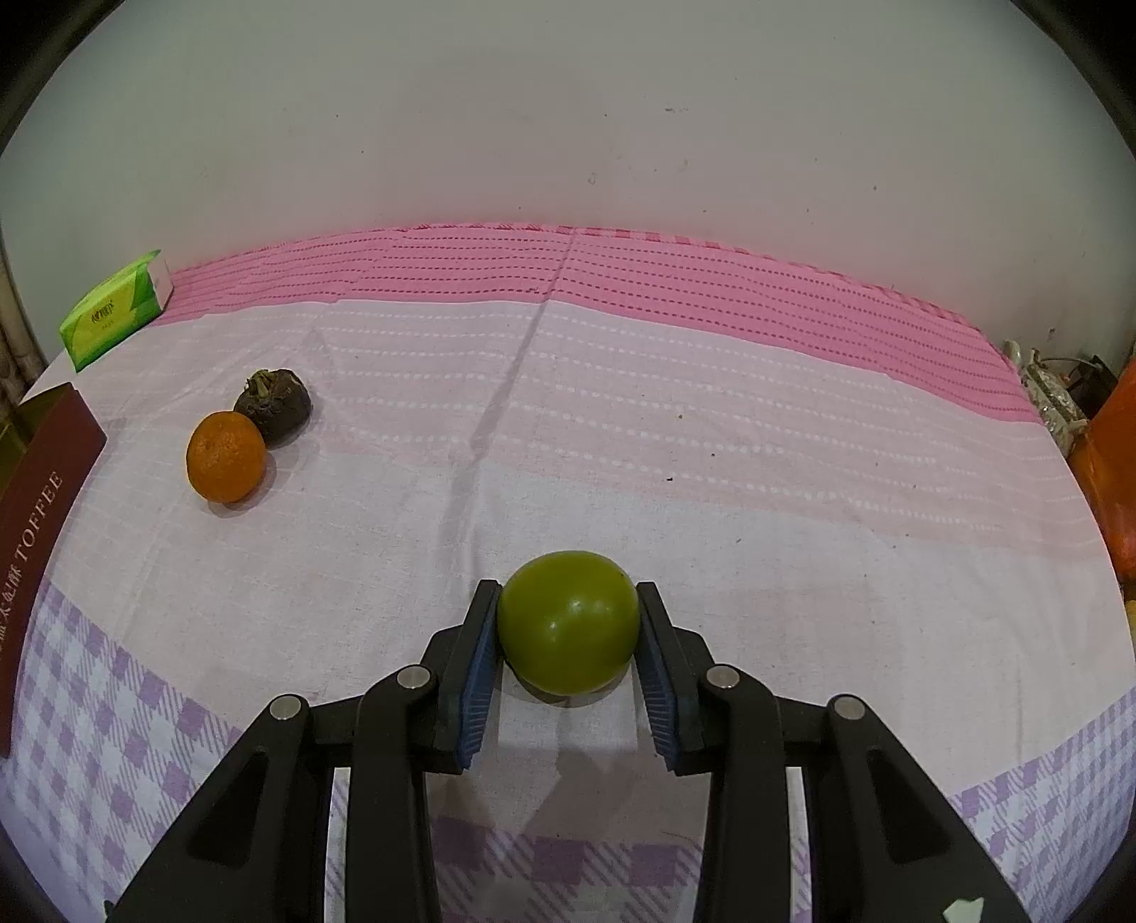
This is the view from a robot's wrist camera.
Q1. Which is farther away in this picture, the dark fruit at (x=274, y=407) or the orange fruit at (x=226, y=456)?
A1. dark fruit

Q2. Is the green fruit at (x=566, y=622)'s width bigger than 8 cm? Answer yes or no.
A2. No

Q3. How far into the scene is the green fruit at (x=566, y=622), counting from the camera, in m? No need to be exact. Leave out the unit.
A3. 0.10

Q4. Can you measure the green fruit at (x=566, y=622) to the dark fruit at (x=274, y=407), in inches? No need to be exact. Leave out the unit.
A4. 6

